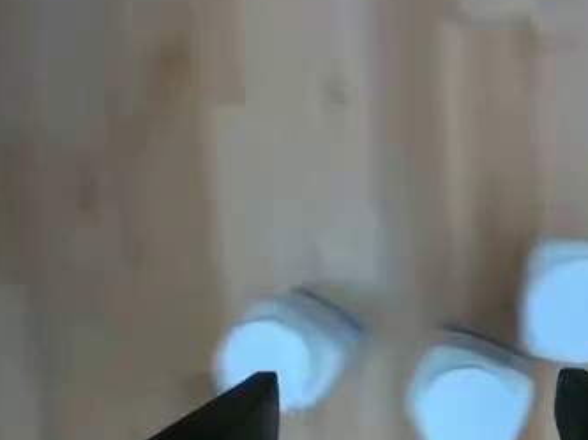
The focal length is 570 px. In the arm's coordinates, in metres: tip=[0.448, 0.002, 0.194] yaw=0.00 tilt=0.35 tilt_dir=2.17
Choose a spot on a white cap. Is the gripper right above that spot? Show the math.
White cap: at (583, 308)
Spot straight below the gripper: (461, 312)
Offset right in the picture: about 0.048 m
Offset up in the picture: about 0.009 m
Picture right, in the arm's axes = (cos(yaw), sin(yaw)) = (cos(0.00), sin(0.00)) = (1.000, 0.000)
Picture up, in the arm's axes = (-sin(yaw), cos(yaw)) = (0.000, 1.000)
Move = offset right * picture right + offset up * picture up = 0.048 * (1.000, 0.000) + 0.009 * (0.000, 1.000) = (0.048, 0.009) m
Goal = tip + move = (0.448, 0.002) + (0.048, 0.009) = (0.496, 0.011) m
Length of the move = sqrt(0.048^2 + 0.009^2) = 0.049 m
Lined up (within 0.02 m)? 0.049 >= 0.02, so no
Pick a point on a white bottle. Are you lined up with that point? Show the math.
White bottle: at (294, 336)
Spot straight below the gripper: (461, 312)
Offset right in the picture: about -0.063 m
Offset up in the picture: about -0.004 m
Picture right, in the arm's axes = (cos(yaw), sin(yaw)) = (cos(0.00), sin(0.00)) = (1.000, 0.000)
Picture up, in the arm's axes = (-sin(yaw), cos(yaw)) = (0.000, 1.000)
Move = offset right * picture right + offset up * picture up = -0.063 * (1.000, 0.000) + (-0.004) * (0.000, 1.000) = (-0.063, -0.004) m
Goal = tip + move = (0.448, 0.002) + (-0.063, -0.004) = (0.385, -0.002) m
Length of the move = sqrt((-0.063)^2 + (-0.004)^2) = 0.063 m
Lined up (within 0.02 m)? 0.063 >= 0.02, so no
